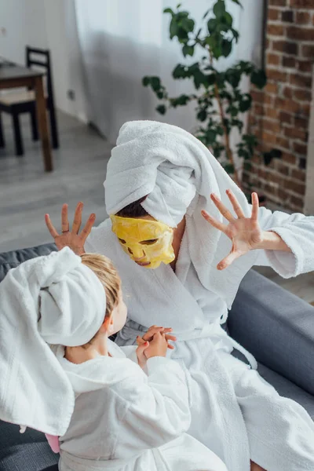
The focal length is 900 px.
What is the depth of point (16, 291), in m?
1.775
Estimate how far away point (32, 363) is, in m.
1.781
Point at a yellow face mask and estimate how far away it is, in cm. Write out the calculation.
Location: (144, 240)
Edges: (110, 217), (174, 257)
Size in the image = √((174 - 110)² + (257 - 217)²) = 75 px
Actual size ≈ 18.0 cm
Distance from the camera = focal length × actual size / size in the image = 900 × 18.0 / 75 = 216.0 cm
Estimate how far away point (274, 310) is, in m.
2.484
